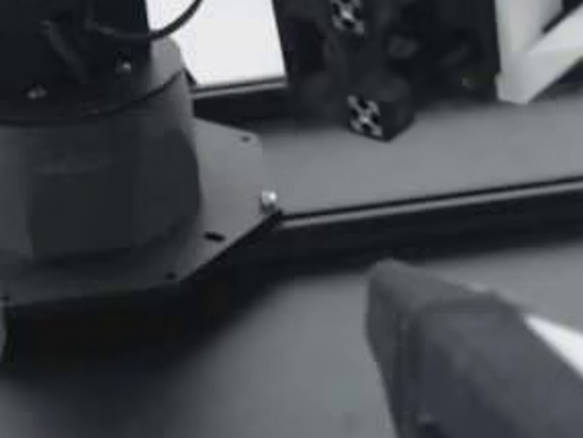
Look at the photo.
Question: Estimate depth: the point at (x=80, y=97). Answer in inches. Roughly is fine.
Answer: Depth: 24 in.

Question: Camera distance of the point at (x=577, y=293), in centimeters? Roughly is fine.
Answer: Close to 63 cm.

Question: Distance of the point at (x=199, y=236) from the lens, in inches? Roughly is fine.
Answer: I'd estimate 25 in.

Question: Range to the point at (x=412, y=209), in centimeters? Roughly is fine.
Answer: I'd say 68 cm.

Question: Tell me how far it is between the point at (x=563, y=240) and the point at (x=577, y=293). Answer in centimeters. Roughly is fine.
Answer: ~5 cm

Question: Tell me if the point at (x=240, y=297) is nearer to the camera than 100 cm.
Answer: yes

